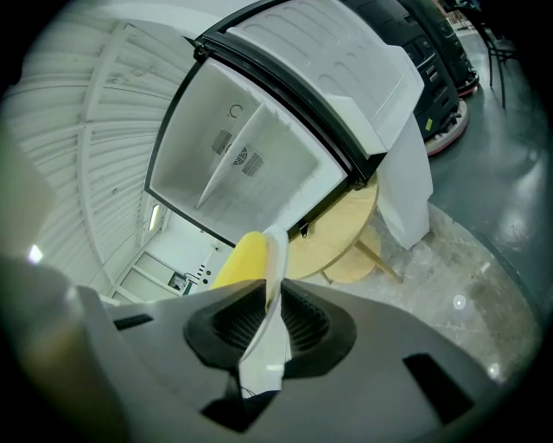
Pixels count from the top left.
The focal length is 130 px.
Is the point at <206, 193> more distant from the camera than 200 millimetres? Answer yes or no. Yes.
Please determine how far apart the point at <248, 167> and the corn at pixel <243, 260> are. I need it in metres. Roughly 0.429 metres.
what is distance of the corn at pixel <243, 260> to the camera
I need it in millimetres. Roughly 137 millimetres.
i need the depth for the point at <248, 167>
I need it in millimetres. Roughly 480 millimetres.
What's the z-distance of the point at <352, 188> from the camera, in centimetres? Roughly 30.8 centimetres.
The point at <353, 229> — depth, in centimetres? Roughly 25.8 centimetres.
